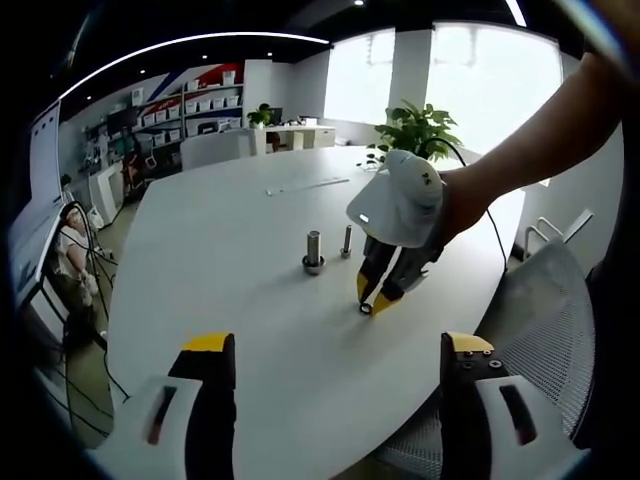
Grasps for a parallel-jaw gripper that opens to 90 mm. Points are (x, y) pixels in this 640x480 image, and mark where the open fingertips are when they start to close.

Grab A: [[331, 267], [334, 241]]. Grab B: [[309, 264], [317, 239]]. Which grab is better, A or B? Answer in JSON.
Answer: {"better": "B", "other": "misses"}

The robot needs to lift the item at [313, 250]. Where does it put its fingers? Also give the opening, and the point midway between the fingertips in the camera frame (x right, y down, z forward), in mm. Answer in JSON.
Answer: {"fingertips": [[293, 255], [334, 250]], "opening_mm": 64, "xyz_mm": [-28, 12, 319]}

